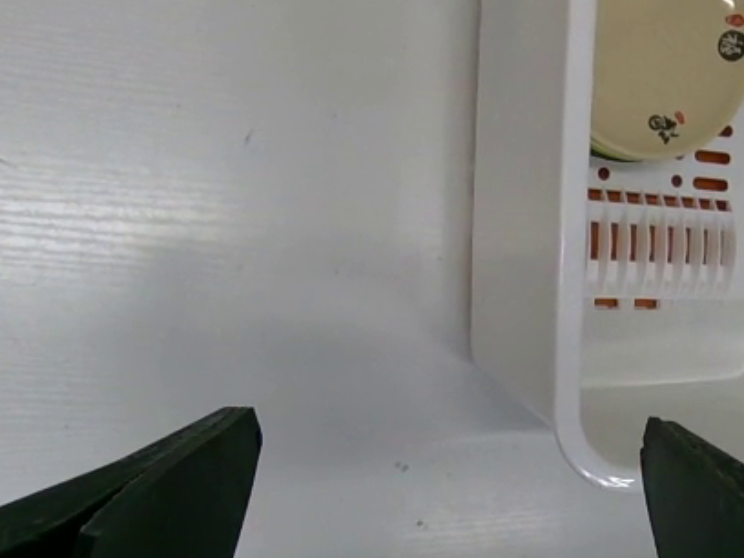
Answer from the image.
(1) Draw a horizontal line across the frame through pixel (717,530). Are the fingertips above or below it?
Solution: above
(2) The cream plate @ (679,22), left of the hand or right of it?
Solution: right
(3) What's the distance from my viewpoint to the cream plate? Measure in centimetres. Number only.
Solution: 41.9
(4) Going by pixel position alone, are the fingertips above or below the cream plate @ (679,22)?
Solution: below
